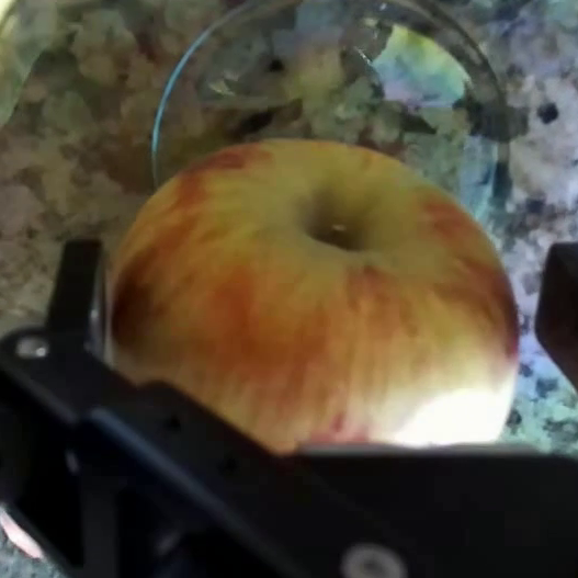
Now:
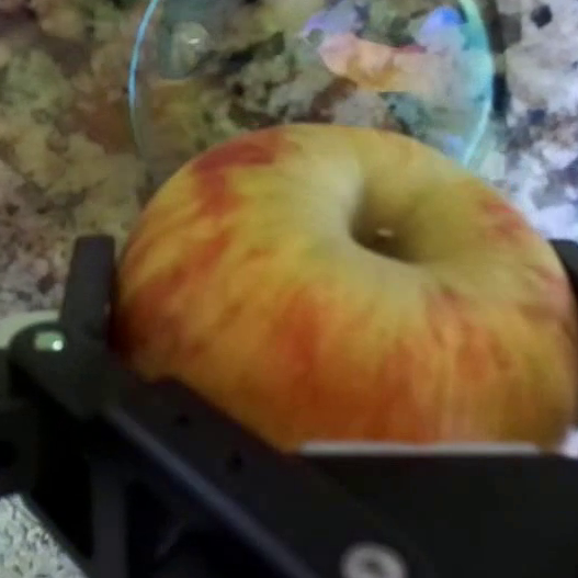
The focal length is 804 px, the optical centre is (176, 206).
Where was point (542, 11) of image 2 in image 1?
[549, 108]
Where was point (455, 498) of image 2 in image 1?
on the gripper
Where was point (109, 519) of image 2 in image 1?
on the gripper
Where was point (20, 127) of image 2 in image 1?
[48, 159]
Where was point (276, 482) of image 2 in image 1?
on the gripper
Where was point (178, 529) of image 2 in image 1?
on the gripper
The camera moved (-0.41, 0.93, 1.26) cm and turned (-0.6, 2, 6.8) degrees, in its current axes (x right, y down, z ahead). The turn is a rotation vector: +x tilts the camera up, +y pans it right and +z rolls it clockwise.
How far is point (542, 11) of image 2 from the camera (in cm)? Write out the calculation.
In image 1: (549, 108)
Lens distortion: small
Corrected for the turn = (549, 108) rotated by (0.6, -2, -6.8) degrees = (502, 60)
Shift in y = 60 − 11 = 49 px
Pixels from centre = 60 − 206 = -146 px
Depth = (focal length × move down − pixels from centre × move ahead) / shift = (804 × 0.93 − (-146) × 1.26) / 49 = (747.72 − (-183.96)) / 49 = 931.68 / 49 = 19.0 cm
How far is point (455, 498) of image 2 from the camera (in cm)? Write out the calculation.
In image 1: it moves with the camera, so can't triangulate
Estimated depth ≈ 8.9 cm
